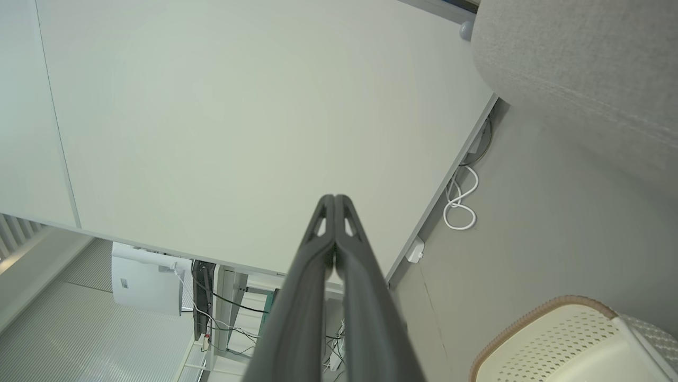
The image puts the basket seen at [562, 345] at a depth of 38.9 cm.
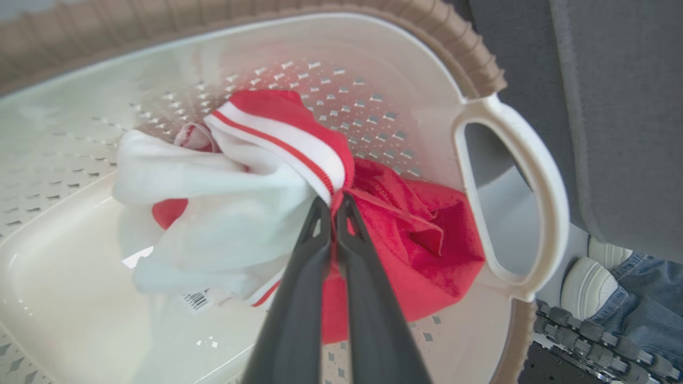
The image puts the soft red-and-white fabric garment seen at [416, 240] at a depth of 13.2 cm.
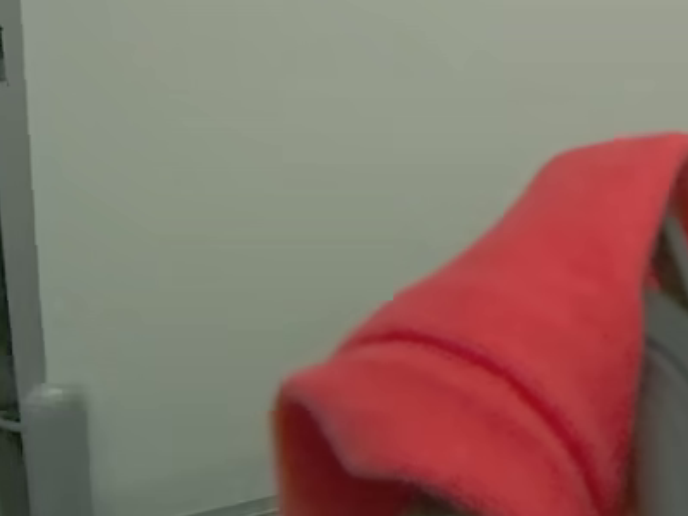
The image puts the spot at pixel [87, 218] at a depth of 57.4 cm.
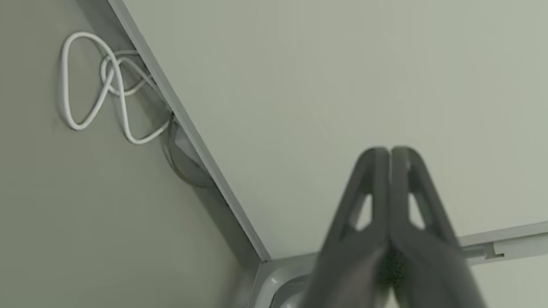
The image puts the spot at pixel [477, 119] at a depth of 72.3 cm.
